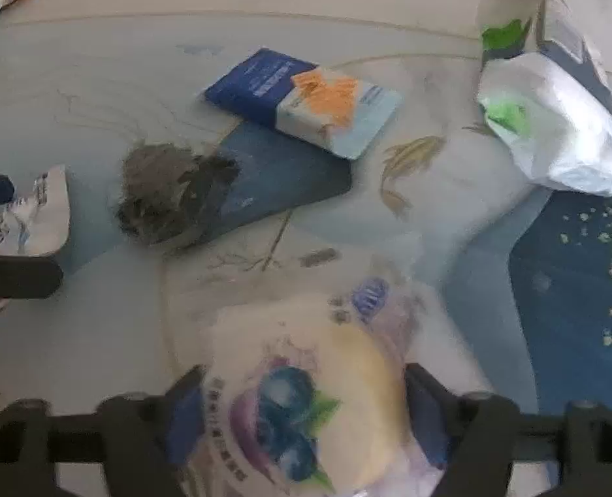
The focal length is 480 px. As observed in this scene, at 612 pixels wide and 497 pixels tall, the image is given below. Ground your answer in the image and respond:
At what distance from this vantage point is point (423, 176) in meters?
0.213

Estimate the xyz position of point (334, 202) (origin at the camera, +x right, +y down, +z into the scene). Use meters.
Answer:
(0.012, -0.020, 0.210)

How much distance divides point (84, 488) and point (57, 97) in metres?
0.238

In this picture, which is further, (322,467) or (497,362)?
(497,362)

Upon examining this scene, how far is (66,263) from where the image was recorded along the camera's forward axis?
209 mm

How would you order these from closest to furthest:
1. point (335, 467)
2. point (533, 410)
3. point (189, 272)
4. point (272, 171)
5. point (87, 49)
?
point (335, 467) → point (533, 410) → point (189, 272) → point (272, 171) → point (87, 49)

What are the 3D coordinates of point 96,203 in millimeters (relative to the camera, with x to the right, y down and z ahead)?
(-104, -23, 225)

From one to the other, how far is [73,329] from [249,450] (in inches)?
4.66

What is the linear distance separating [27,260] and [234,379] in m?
0.108

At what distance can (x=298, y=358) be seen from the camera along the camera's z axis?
0.386 feet

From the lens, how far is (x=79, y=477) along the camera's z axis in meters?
0.153

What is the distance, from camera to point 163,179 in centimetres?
19.2

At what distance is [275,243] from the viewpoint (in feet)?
0.666

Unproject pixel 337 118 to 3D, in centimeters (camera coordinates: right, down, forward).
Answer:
(1.4, -5.9, 21.7)

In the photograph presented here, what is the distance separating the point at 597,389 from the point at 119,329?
19.2 cm

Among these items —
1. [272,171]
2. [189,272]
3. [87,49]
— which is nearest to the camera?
[189,272]

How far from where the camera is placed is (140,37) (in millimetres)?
297

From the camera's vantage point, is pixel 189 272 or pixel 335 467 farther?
pixel 189 272

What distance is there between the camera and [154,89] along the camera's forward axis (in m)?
0.265

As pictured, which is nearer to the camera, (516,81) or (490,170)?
(516,81)

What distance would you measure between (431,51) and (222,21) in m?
0.137

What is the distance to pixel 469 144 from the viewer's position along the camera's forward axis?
0.221 metres

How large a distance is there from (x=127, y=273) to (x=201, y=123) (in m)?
0.089
